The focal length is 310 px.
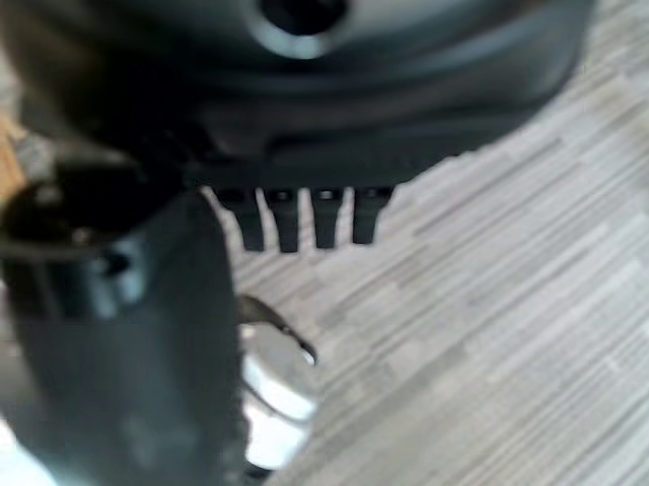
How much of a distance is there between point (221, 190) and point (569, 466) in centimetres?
80.1

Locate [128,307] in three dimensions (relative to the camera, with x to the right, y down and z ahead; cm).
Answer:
(-4.8, 1.3, 7.6)

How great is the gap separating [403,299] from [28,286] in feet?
2.096

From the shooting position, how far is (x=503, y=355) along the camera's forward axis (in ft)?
2.045

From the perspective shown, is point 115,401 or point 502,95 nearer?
point 502,95

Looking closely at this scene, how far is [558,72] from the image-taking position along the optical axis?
0.164ft

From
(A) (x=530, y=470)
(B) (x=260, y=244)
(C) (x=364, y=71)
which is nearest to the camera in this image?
(C) (x=364, y=71)

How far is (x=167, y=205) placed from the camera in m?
0.069

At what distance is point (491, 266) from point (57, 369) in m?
0.743

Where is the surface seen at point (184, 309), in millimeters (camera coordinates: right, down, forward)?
(-42, 17, 91)

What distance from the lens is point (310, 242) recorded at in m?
0.680

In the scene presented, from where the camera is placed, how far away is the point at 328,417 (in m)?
0.586

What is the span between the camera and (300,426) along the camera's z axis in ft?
0.976

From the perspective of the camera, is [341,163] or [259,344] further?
[259,344]

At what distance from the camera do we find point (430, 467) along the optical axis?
1.842 ft

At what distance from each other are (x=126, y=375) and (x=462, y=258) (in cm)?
69.8

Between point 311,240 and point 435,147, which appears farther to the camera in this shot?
point 311,240

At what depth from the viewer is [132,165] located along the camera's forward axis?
0.208 ft

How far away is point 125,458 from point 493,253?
2.417ft

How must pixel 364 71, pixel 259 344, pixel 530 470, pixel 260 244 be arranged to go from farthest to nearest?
pixel 530 470, pixel 259 344, pixel 260 244, pixel 364 71

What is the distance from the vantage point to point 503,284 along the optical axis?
669 mm

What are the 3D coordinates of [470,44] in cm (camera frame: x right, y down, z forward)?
(2.1, -3.0, 4.4)

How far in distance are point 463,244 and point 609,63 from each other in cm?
66.3
